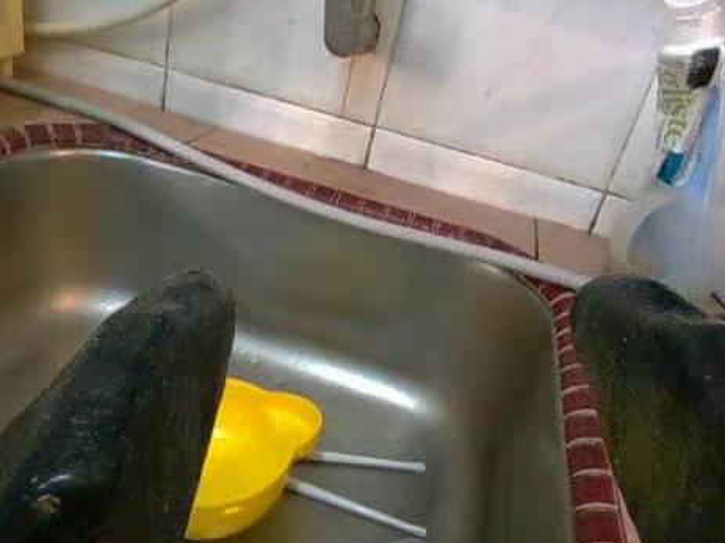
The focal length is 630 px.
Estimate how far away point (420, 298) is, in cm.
46.2
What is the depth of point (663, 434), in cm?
7.5
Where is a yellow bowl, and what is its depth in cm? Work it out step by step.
Pixel: (265, 427)
Endpoints: (238, 531), (276, 392)
Apparent size = sqrt((276 - 238)^2 + (531 - 392)^2) = 144 px
Physical size: about 9.1 cm
Distance = focal length * physical size / apparent size = 630 * 9.1 / 144 = 39.8 cm
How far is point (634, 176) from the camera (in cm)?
48.6
